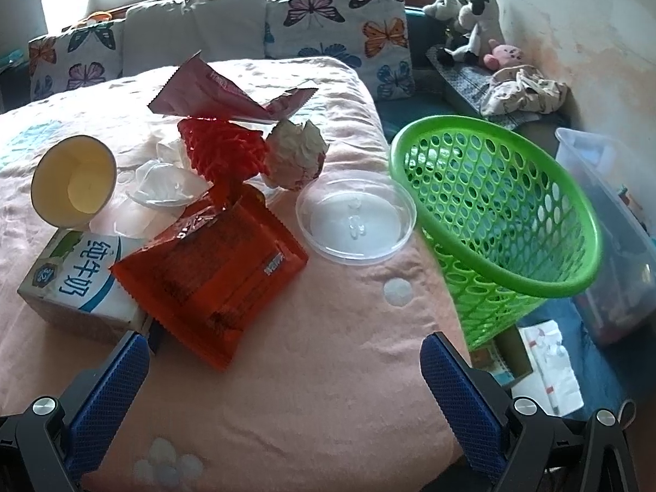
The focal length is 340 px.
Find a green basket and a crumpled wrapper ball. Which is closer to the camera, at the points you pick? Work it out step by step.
Green basket: pixel (499, 216), depth ≈ 42.7 cm
Crumpled wrapper ball: pixel (298, 150), depth ≈ 26.0 cm
Depths: 26.0 < 42.7
Answer: crumpled wrapper ball
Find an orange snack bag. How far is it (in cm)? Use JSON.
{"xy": [217, 281], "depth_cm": 19.1}
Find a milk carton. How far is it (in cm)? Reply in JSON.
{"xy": [81, 286], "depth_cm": 18.1}
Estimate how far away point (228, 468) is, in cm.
14.7
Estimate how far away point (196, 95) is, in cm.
22.4
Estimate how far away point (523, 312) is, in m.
0.273
